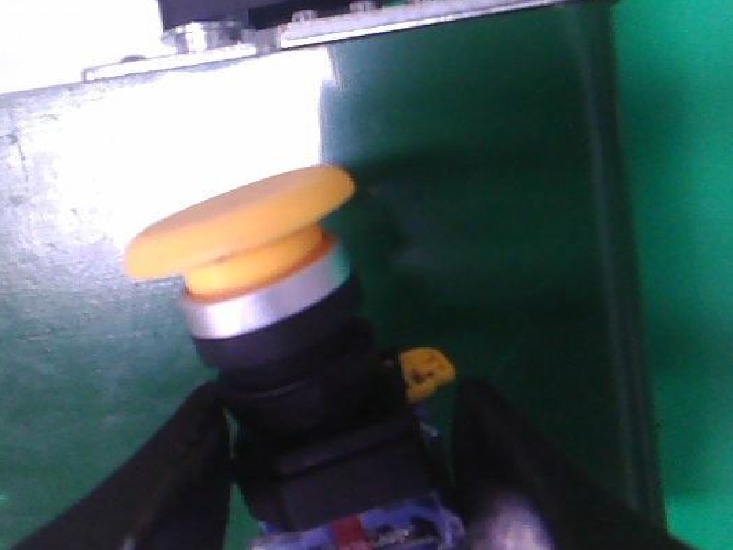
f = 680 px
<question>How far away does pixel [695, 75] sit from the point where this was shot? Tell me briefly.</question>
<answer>22.4 cm or so.</answer>
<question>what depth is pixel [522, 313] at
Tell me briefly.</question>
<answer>Looks like 16.6 cm.</answer>
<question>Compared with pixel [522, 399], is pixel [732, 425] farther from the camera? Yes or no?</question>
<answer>yes</answer>
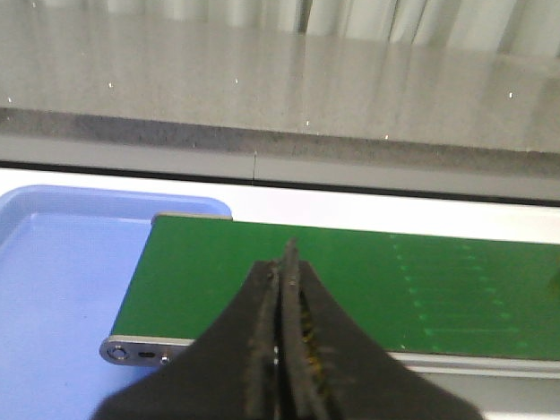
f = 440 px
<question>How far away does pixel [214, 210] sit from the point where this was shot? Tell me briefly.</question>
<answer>53.0 cm or so.</answer>
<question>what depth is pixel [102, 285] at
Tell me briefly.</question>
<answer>Looks like 44.7 cm.</answer>
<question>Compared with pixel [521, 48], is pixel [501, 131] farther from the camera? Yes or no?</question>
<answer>no</answer>
